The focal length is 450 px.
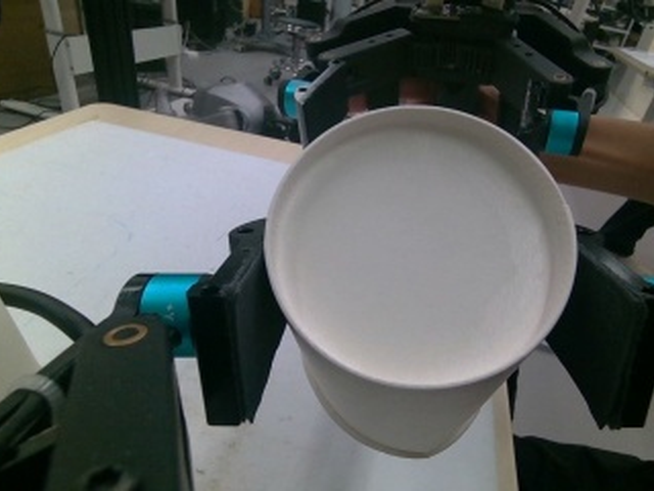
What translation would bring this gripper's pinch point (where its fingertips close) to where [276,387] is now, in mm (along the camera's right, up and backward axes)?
(-51, -79, -163)

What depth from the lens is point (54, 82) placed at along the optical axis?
7.830ft

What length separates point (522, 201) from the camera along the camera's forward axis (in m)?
0.078

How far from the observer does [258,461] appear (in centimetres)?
23.5

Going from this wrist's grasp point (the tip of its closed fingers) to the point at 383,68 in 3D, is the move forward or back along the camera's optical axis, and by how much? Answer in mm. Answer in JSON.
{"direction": "forward", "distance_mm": 95}

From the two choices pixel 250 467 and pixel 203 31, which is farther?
pixel 203 31

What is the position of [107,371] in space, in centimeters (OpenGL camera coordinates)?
(-3.0, -1.7, -6.3)

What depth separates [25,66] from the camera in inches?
89.18

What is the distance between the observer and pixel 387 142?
84mm

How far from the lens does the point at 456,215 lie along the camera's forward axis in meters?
0.080

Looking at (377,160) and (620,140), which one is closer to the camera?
(377,160)

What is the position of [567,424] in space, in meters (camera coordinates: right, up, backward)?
(0.587, -0.438, -1.026)

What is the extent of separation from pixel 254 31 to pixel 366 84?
3.960 metres

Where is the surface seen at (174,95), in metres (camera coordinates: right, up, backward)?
(-0.813, 0.813, -2.479)

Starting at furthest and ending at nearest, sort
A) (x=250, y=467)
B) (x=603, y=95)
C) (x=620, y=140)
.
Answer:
(x=620, y=140)
(x=250, y=467)
(x=603, y=95)

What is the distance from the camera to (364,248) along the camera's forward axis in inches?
3.15

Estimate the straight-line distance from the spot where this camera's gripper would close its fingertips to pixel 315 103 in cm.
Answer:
9.2

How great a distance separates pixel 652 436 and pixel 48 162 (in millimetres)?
1340

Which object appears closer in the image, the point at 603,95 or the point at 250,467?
the point at 603,95

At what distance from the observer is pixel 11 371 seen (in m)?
0.106

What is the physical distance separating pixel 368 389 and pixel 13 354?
8.6 cm

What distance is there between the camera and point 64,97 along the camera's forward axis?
6.625 ft

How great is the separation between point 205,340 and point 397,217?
4.0 centimetres

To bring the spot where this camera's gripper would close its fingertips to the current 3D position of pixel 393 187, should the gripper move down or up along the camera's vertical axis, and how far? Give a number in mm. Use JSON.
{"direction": "up", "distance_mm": 18}

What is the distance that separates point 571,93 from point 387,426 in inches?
5.74

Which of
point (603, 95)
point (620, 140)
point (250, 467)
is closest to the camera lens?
point (603, 95)

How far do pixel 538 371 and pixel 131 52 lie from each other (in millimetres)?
1484
